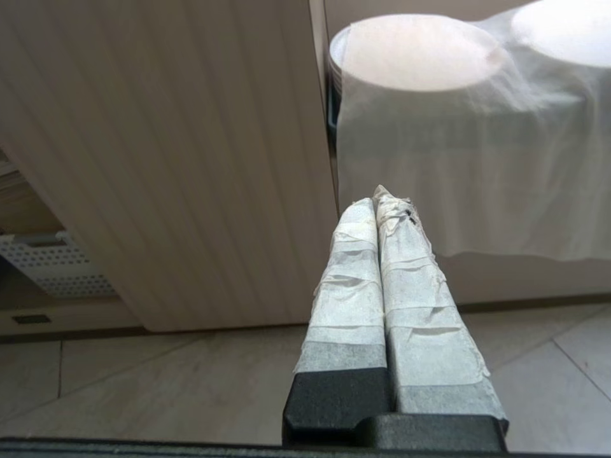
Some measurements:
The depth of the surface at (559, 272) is sixty-nine centimetres.
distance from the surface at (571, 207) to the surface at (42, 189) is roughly seventy-five centimetres
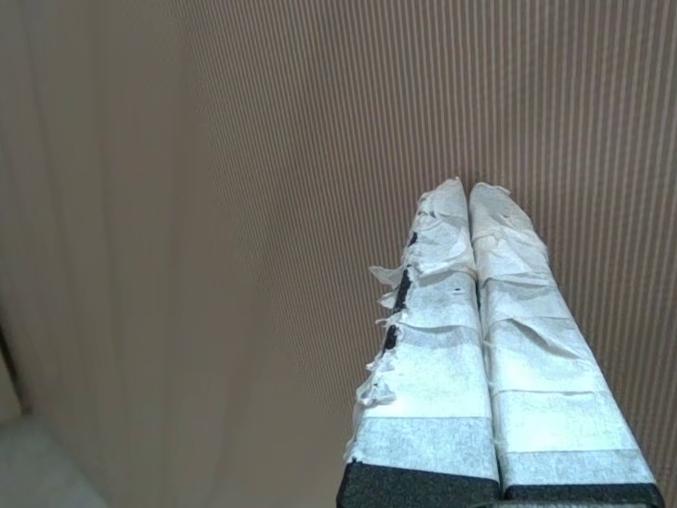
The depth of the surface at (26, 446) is seventy-nine centimetres.
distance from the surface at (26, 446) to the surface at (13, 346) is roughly twenty-two centimetres
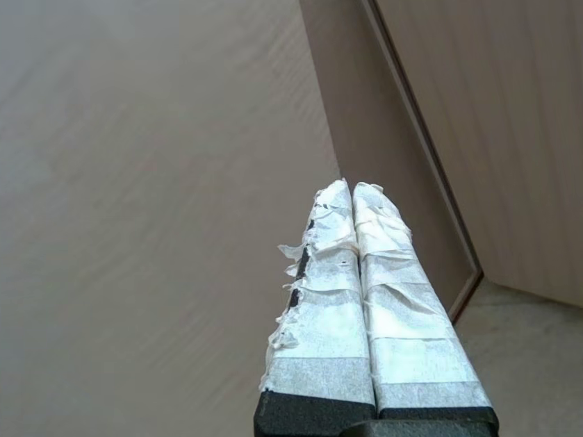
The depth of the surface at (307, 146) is fifty-seven centimetres.
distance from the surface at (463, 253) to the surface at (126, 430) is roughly seventy centimetres
